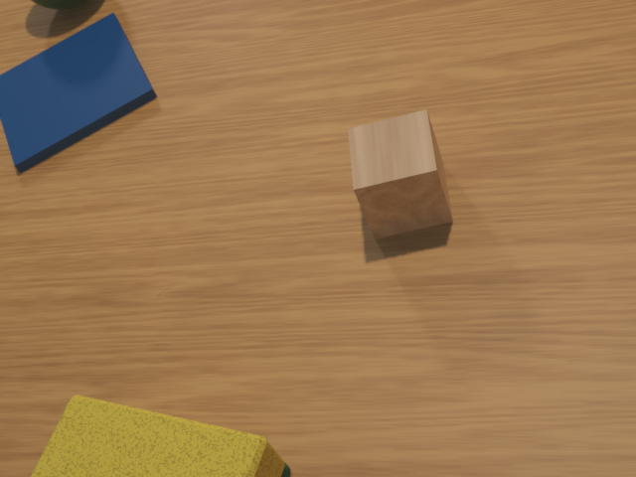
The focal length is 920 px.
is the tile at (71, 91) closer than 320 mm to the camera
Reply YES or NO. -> NO
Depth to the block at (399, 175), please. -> 382 mm
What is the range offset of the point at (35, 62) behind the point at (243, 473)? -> 237 mm
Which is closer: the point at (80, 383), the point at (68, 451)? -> The point at (68, 451)
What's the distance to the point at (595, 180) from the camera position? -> 395 mm
